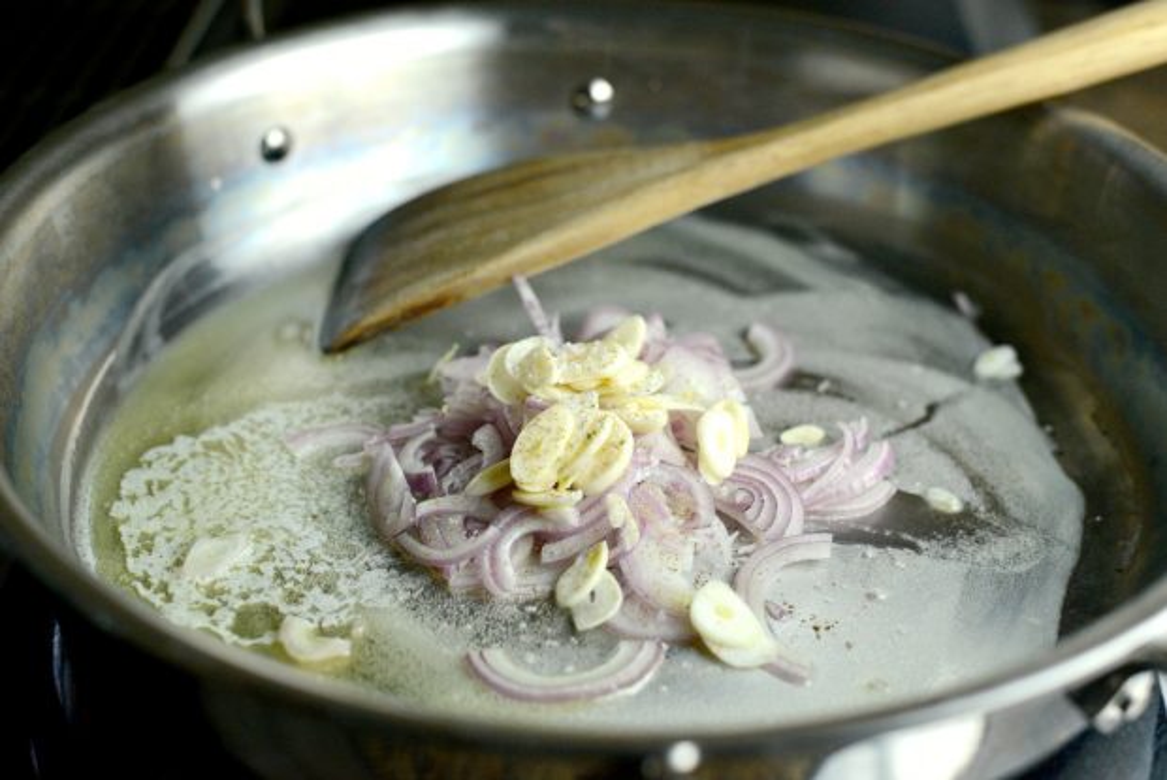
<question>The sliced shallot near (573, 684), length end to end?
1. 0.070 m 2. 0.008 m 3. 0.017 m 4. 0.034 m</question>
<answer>4</answer>
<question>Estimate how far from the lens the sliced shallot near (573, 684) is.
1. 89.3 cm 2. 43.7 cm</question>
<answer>2</answer>
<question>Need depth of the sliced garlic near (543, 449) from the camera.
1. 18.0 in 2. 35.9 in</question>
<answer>1</answer>
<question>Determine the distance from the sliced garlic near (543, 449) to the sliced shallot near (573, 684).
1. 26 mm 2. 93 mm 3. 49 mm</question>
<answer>3</answer>
